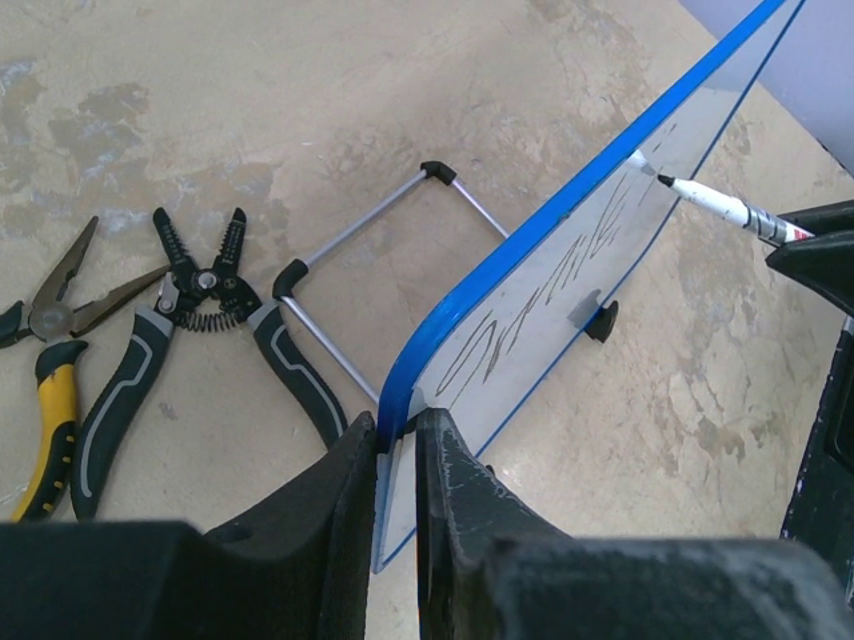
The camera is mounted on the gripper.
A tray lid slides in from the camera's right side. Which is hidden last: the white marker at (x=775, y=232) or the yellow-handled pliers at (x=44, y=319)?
The yellow-handled pliers.

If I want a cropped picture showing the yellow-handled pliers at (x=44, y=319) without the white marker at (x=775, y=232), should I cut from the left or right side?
Right.

